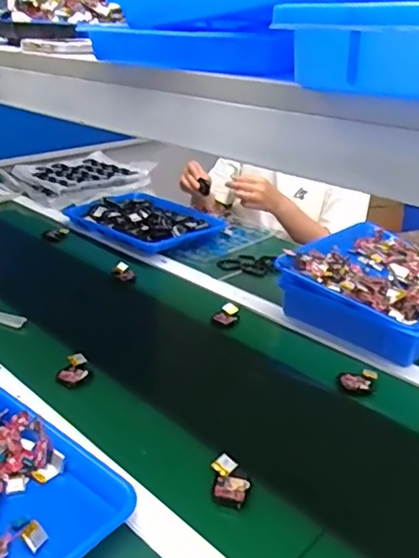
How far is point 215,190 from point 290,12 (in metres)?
1.110

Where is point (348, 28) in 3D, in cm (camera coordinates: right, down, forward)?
(6.8, -12.3, 27.3)

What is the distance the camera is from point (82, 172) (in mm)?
1452

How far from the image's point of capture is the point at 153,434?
653mm

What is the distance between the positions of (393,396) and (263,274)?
1.259 feet

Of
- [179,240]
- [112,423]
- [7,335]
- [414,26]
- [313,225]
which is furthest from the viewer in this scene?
[313,225]

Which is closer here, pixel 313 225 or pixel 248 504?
pixel 248 504

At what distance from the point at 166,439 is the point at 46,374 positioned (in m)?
0.183

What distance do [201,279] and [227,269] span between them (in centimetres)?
8.7

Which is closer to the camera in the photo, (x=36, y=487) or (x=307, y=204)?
(x=36, y=487)

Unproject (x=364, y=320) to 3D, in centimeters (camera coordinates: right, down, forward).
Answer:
(22.1, 5.8, 81.6)

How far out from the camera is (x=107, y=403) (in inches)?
27.15

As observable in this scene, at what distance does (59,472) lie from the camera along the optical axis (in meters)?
0.587

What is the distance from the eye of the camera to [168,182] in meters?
1.864

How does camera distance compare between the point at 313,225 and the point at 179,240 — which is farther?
the point at 313,225

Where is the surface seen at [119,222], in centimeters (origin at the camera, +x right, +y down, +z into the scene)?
(-19.0, -11.9, 115.7)

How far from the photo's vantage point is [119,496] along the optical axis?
1.726 ft

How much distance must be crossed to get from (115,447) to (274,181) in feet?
2.750

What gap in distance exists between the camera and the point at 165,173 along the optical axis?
6.088ft

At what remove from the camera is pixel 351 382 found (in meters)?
0.755

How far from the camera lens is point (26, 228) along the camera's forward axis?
1.441m

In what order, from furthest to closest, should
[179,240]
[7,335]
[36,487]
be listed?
1. [179,240]
2. [7,335]
3. [36,487]

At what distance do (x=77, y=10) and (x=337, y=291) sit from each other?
0.523 meters
